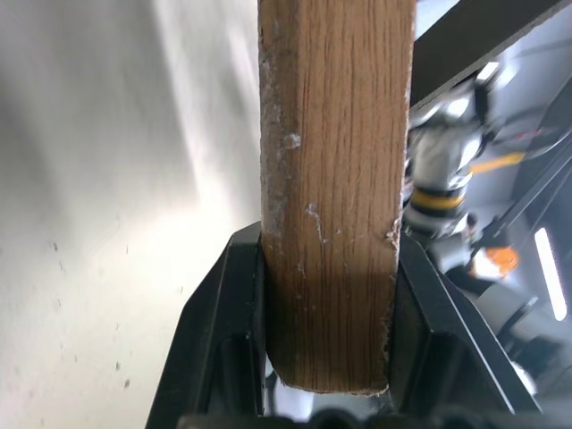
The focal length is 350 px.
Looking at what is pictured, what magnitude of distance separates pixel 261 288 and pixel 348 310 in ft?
0.057

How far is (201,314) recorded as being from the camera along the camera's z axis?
0.205 ft

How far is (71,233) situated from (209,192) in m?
0.112

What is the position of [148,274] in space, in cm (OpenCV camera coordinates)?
(-7.0, 3.0, 17.9)

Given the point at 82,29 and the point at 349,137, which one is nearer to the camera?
the point at 349,137

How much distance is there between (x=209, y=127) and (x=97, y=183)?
0.381 feet

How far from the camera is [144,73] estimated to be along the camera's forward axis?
19.5 centimetres

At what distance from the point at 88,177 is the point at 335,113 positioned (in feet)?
0.434

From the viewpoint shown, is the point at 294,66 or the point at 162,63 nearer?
the point at 294,66

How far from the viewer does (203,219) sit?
23.5 cm

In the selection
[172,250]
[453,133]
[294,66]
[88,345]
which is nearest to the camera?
[294,66]

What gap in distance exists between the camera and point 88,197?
0.153 m

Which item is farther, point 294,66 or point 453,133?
point 453,133

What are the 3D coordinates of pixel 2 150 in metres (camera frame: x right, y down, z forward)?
(-0.099, -0.023, 0.122)

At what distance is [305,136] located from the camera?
6.3cm

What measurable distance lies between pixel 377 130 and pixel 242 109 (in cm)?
27.0

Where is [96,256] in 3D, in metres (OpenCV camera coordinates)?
(-0.083, 0.018, 0.152)

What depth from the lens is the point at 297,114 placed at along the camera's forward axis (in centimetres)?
6.2

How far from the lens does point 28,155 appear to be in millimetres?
130

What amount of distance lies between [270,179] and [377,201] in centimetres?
2.0

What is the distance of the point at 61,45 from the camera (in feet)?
0.475

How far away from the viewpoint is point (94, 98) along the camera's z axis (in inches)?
6.31

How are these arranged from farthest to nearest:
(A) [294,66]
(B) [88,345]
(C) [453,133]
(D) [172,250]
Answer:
1. (C) [453,133]
2. (D) [172,250]
3. (B) [88,345]
4. (A) [294,66]
